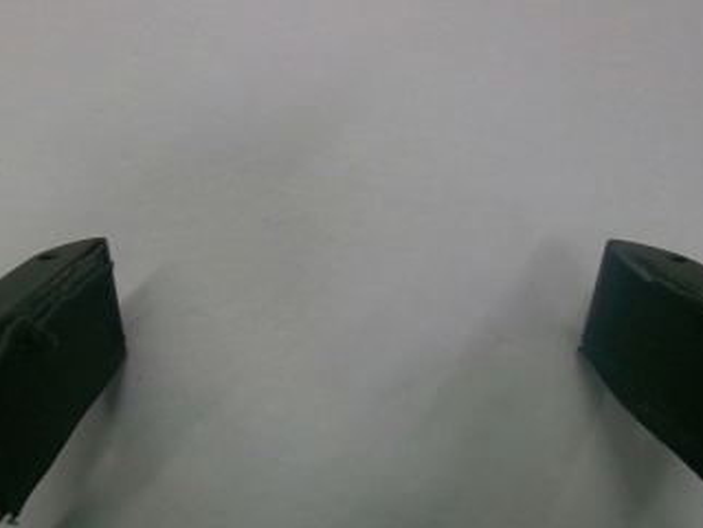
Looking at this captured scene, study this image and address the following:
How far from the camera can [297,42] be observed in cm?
12.7

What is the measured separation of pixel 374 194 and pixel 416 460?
0.057 m

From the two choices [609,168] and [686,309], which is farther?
[609,168]

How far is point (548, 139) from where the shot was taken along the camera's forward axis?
119mm

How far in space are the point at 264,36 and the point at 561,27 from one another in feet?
0.269

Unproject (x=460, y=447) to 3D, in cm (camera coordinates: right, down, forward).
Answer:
(2.0, 3.4, 9.0)

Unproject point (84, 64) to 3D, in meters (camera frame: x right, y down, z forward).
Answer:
(-0.070, -0.052, 0.120)

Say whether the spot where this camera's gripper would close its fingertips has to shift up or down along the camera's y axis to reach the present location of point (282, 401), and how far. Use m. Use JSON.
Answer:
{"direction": "down", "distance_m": 0.019}

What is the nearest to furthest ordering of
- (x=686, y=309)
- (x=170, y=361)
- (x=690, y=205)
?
(x=686, y=309), (x=170, y=361), (x=690, y=205)

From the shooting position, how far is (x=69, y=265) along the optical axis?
0.229 feet

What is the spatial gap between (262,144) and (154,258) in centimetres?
3.7

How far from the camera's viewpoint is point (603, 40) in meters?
0.134

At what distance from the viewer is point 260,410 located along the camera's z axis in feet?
0.294

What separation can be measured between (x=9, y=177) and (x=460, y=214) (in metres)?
0.104

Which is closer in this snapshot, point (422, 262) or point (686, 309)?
point (686, 309)

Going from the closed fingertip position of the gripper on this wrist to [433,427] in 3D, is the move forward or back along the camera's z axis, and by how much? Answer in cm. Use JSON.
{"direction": "back", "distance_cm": 2.3}

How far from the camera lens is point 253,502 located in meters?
0.083

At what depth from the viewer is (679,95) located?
5.03 inches

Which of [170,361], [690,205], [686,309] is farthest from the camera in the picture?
[690,205]

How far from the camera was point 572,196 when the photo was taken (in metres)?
0.113

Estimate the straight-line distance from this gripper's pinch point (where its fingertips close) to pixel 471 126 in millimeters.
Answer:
49

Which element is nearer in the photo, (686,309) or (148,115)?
(686,309)

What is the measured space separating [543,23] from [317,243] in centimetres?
9.3

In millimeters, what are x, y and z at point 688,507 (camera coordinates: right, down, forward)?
(60, 43, 88)

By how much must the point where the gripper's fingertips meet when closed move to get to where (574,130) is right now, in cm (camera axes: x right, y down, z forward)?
(5.2, -4.0, 0.7)

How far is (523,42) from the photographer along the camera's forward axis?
13.1cm

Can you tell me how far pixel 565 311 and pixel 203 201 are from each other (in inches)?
3.21
